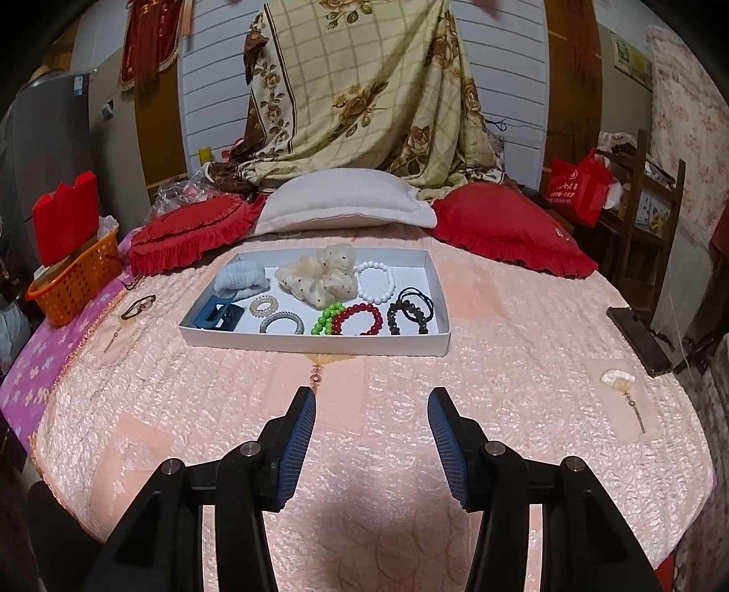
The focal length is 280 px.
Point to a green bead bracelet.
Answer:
[325, 319]

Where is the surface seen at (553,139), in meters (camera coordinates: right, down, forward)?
(0.892, -0.882, 0.898)

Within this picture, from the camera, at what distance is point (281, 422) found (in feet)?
0.302

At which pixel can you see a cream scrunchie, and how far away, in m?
(319,276), 0.391 m

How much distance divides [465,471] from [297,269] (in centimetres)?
38.6

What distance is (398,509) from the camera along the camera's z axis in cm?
18.4

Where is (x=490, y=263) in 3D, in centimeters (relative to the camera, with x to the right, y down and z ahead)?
(23.1, -11.2, 48.4)

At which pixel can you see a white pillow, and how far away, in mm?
[342,201], 530 mm

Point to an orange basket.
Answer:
[73,283]

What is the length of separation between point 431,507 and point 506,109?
1417mm

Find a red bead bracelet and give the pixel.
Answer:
[358, 320]

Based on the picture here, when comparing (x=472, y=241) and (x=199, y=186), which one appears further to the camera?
(x=199, y=186)

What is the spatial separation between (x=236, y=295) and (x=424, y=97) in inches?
38.57

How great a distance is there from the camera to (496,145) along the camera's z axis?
976 millimetres

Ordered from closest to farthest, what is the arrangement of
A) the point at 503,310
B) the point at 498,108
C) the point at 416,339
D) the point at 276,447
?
the point at 276,447
the point at 416,339
the point at 503,310
the point at 498,108

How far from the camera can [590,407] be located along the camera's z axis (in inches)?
9.29

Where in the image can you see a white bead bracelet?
(375, 281)

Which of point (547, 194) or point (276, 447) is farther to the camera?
point (547, 194)

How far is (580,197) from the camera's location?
0.799 m

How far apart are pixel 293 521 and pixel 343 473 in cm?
6.0

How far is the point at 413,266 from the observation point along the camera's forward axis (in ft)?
1.537

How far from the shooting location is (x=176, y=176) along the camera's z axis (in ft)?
3.562

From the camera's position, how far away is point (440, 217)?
59.1cm
